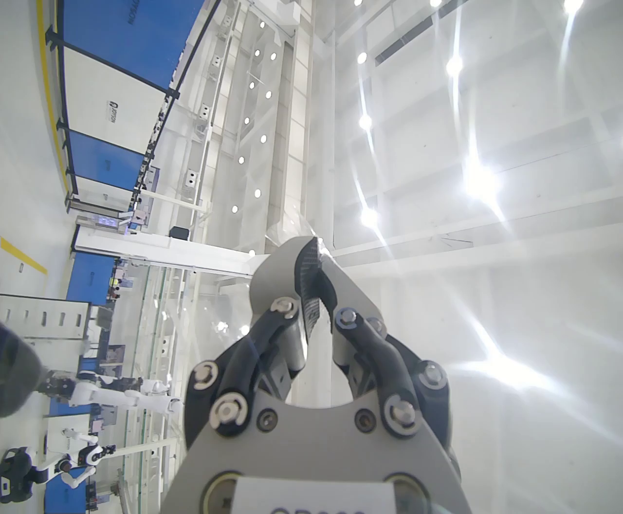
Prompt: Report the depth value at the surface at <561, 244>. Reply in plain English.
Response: From where the picture was taken, the surface at <561, 244> is about 4.24 m away.

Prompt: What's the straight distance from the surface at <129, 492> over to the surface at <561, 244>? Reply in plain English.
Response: The Euclidean distance from the surface at <129, 492> to the surface at <561, 244> measures 14.58 m.

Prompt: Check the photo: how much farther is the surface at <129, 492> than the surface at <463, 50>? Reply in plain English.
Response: Taking the surface at <463, 50> as the reference, the surface at <129, 492> is farther away by 1.84 m.

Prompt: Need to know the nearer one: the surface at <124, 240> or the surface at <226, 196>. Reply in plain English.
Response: In the comparison between the surface at <124, 240> and the surface at <226, 196>, the closer to the camera is the surface at <124, 240>.

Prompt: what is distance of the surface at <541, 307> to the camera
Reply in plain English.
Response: The distance between the lens and the surface at <541, 307> is 4.39 m.

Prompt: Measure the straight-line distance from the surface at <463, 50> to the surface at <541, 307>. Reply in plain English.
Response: Taking depth into account, the surface at <463, 50> and the surface at <541, 307> are 6.37 m apart.

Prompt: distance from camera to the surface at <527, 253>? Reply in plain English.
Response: From where the picture was taken, the surface at <527, 253> is about 4.63 m away.

